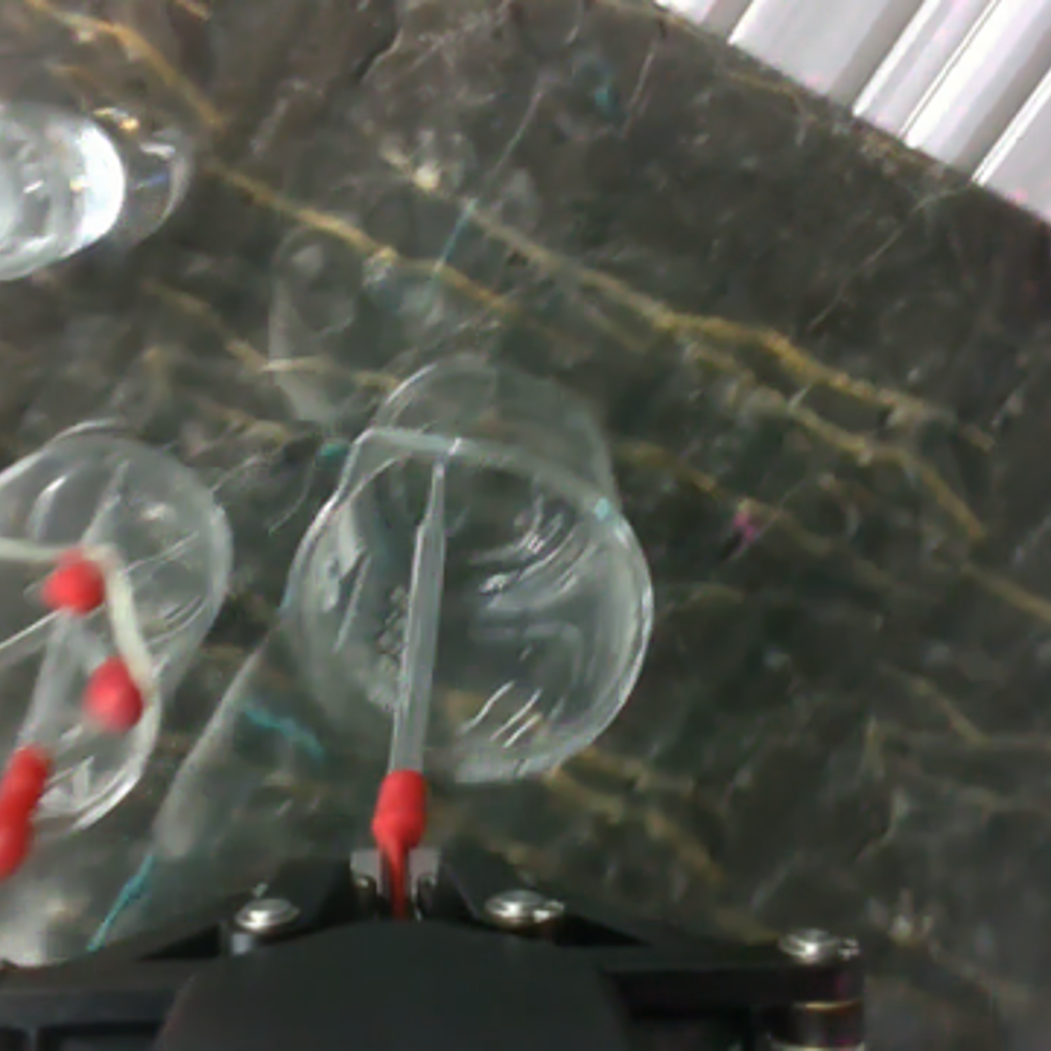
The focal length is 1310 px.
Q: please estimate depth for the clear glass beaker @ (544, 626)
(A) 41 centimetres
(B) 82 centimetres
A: A
